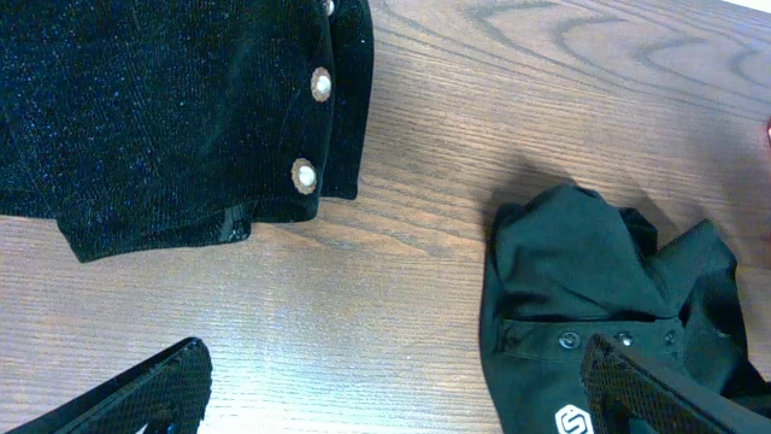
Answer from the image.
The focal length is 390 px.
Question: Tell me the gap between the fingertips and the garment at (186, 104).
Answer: 0.246 m

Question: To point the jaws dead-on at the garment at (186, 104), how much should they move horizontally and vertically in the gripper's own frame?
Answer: 0.138 m left, 0.025 m up

